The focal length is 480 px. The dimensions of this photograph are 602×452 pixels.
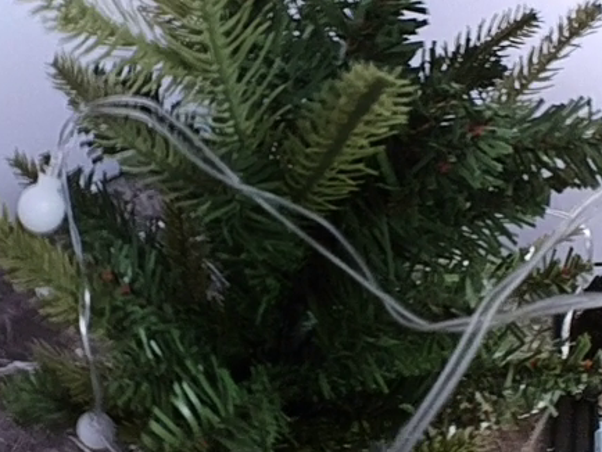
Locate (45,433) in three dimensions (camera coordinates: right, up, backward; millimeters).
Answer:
(-224, -183, -350)

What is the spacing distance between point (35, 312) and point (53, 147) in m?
0.27

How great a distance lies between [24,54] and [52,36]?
0.05m

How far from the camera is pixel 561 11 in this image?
62.5 cm

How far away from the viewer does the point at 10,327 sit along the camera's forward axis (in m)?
0.43

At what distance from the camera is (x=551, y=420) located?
19.39 inches

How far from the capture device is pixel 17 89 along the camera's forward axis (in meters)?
0.51

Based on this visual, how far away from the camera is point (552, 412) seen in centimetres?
45.7

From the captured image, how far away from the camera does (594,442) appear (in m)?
0.47

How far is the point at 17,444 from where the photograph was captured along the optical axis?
33.1cm

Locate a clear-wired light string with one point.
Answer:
[332, 254]

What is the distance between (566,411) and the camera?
1.667 ft

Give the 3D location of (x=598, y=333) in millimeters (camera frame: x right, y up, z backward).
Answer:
(399, -146, -542)

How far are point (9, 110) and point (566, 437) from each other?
79.7 cm

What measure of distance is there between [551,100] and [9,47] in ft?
2.60
